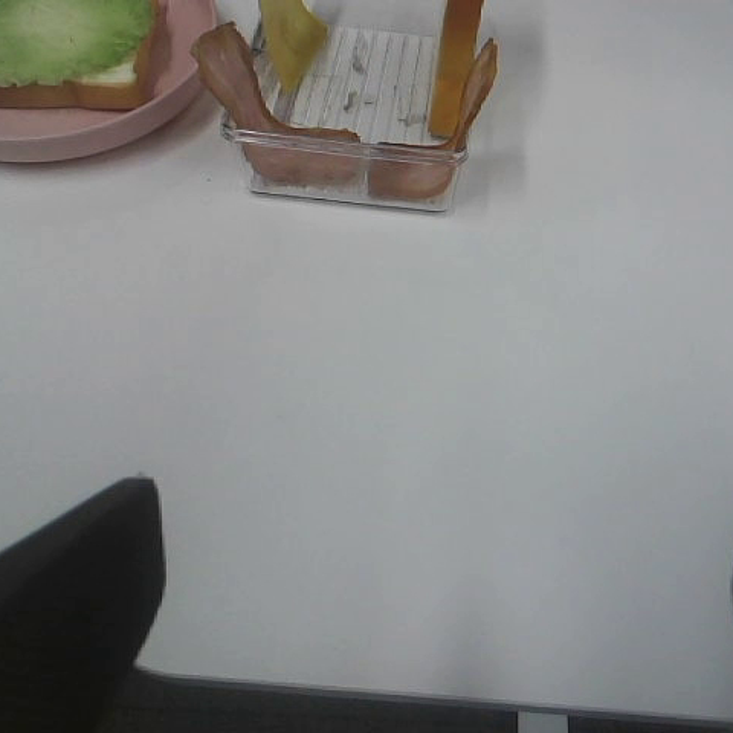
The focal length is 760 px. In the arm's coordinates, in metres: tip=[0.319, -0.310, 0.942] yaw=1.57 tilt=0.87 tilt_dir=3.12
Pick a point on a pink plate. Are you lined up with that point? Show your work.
Pink plate: at (14, 136)
Spot straight below the gripper: (427, 672)
Offset right in the image ≈ -0.226 m
Offset up in the image ≈ 0.266 m
Image right, in the arm's axes = (cos(yaw), sin(yaw)) = (cos(1.57), sin(1.57)) = (0.001, 1.000)
Image up, in the arm's axes = (-sin(yaw), cos(yaw)) = (-1.000, 0.001)
Move = offset right × image right + offset up × image up = -0.226 × (0.001, 1.000) + 0.266 × (-1.000, 0.001) = (-0.266, -0.226) m
New position = tip + move = (0.319, -0.310) + (-0.266, -0.226) = (0.053, -0.536) m
Length of the move = √((-0.266)² + (-0.226)²) = 0.349 m
Lined up (within 0.02 m)? 0.349 ≥ 0.02, so no
